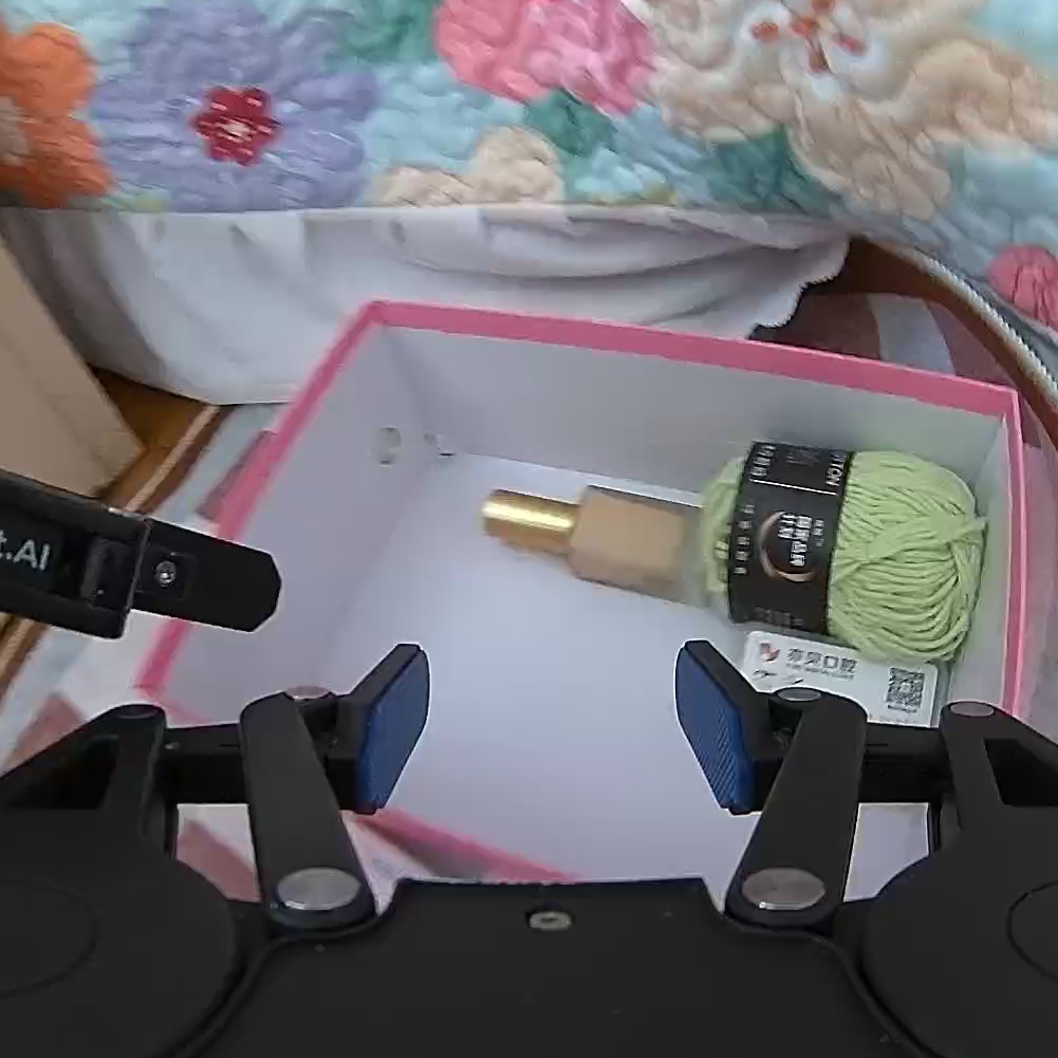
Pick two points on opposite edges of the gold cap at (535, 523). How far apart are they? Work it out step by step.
Physical size ≈ 4.4 cm
Endpoints: (482, 512), (574, 531)
Apparent size = sqrt((574 - 482)^2 + (531 - 512)^2) = 94 px
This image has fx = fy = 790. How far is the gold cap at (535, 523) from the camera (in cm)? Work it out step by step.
Distance from the camera = focal length * physical size / apparent size = 790 * 4.4 / 94 = 37.0 cm
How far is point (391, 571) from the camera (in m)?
0.39
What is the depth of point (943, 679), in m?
0.28
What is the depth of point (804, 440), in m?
0.31
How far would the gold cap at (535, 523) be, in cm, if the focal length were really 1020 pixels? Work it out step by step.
Distance from the camera = focal length * physical size / apparent size = 1020 * 4.4 / 94 = 47.7 cm
